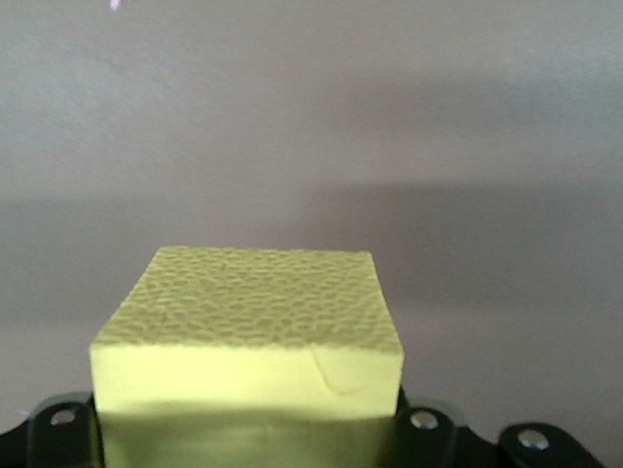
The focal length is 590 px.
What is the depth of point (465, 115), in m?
0.328
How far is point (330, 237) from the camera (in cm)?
33.5
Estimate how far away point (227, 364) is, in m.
0.105
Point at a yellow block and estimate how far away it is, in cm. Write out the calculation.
Location: (246, 363)
Edge pixels: (94, 382), (399, 382)
Span in pixels = 399 − 94 = 305 px
Physical span ≈ 5.7 cm
Depth = focal length × physical span / span in pixels = 590 × 5.7 / 305 = 11.0 cm
